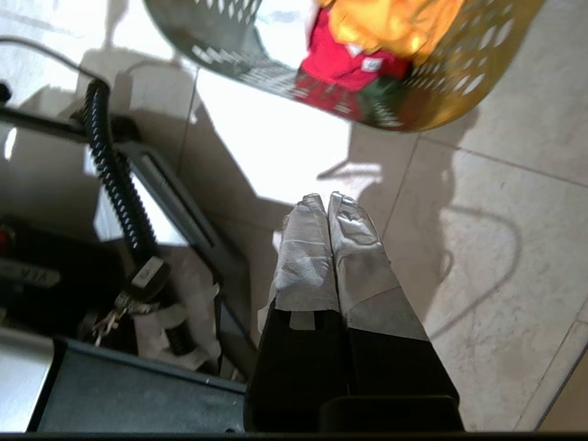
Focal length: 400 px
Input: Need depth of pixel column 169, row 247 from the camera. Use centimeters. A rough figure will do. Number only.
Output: 39
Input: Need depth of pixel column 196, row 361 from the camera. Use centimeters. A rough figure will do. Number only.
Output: 41
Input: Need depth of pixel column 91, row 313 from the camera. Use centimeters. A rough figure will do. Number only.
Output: 43
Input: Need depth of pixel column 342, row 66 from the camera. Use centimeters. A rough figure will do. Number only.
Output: 52
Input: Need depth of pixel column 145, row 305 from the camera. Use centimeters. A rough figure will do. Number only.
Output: 35
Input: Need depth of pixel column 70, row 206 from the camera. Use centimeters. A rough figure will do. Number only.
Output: 39
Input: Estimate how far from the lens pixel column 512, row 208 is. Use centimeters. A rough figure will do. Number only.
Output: 59
